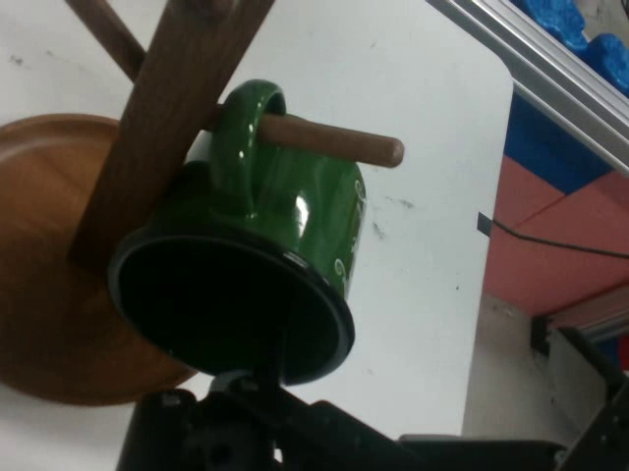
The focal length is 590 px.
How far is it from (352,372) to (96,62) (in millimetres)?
233

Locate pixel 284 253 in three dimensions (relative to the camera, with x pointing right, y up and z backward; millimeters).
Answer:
(-9, -6, -179)

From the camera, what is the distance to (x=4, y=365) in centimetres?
24.4

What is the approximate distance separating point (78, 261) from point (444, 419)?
0.227 meters

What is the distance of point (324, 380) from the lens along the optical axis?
12.96 inches

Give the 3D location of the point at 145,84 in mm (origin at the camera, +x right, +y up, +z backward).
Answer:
(-48, 43, -171)

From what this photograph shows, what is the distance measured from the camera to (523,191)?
987 millimetres

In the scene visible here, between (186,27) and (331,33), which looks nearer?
(186,27)

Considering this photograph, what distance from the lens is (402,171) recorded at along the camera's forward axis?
43.6cm

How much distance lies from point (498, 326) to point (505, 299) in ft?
0.204

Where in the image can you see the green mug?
[295, 206]

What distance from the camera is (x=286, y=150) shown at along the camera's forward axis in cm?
20.9

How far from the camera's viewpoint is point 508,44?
72.3 centimetres

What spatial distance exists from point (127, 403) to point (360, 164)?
22.5cm

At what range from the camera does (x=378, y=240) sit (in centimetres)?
39.5

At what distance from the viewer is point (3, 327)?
0.826 feet

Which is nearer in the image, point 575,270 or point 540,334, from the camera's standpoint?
point 575,270

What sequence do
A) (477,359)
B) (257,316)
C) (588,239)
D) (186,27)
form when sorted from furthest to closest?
(477,359), (588,239), (257,316), (186,27)
